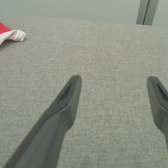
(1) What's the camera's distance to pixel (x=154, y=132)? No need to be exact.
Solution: 17 centimeters
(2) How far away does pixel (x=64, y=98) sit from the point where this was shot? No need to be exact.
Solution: 9 centimeters
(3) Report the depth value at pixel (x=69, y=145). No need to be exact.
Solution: 17 centimeters
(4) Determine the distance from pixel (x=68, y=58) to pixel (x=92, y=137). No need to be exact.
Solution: 14 centimeters
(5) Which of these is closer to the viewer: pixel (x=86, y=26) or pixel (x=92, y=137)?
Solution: Pixel (x=92, y=137)
